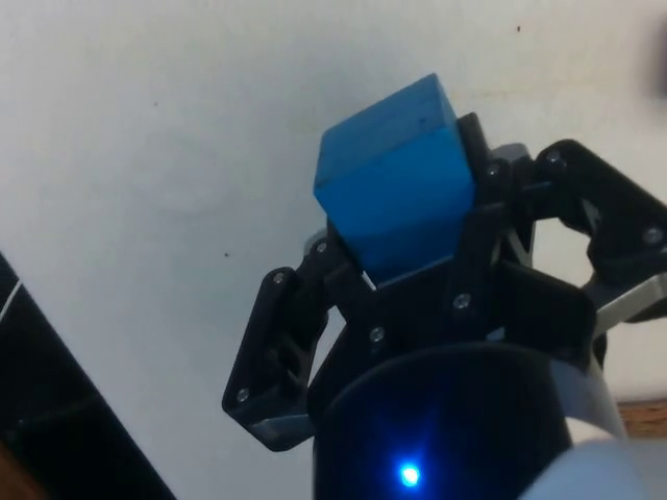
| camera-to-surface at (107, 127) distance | 39.3 cm |
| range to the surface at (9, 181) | 42.8 cm |
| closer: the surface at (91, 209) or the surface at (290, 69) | The surface at (290, 69) |
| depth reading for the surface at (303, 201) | 40.9 cm |
